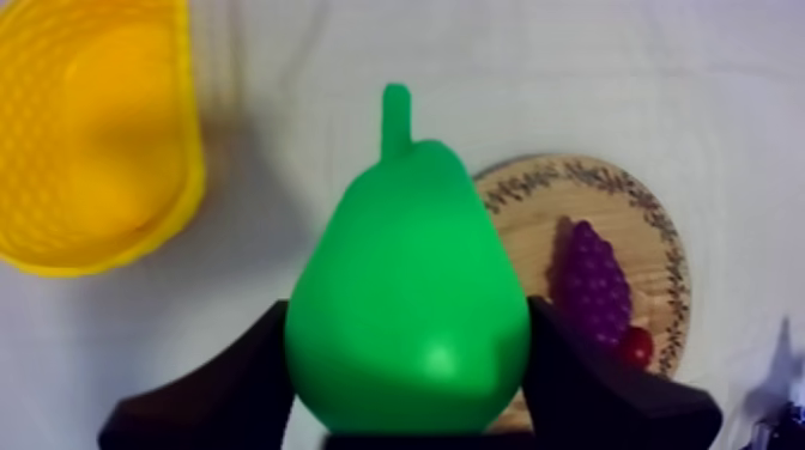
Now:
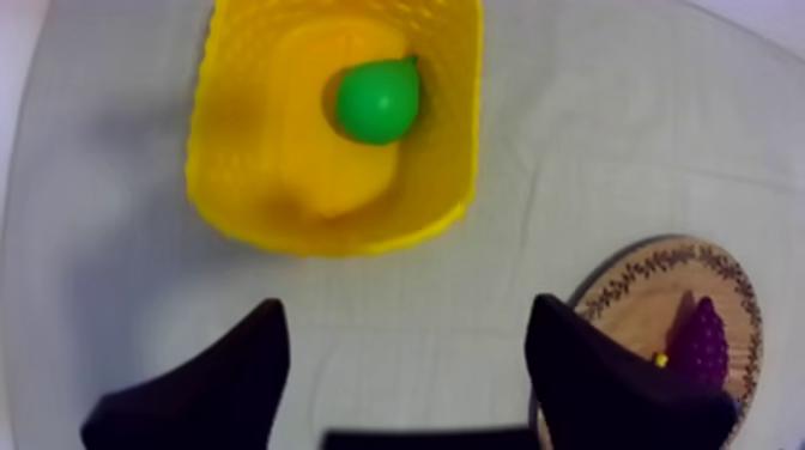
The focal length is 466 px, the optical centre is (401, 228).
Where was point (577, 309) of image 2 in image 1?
hidden
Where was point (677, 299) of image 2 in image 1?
[550, 229]
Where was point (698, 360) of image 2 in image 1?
[586, 299]
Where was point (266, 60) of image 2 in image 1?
[55, 101]
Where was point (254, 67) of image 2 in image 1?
[43, 112]
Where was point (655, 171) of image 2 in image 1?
[489, 89]
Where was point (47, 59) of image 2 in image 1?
out of view
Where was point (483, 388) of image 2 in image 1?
hidden
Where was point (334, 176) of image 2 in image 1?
[133, 190]
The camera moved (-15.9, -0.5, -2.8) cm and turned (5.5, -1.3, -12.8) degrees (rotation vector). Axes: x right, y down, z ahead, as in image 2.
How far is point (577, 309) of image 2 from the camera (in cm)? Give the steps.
Same point in image 1: hidden, so can't triangulate
Depth ≈ 41.3 cm
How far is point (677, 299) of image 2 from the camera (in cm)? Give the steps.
Same point in image 1: (550, 229)
Lens distortion: too large to triangulate
Depth ≈ 42.9 cm
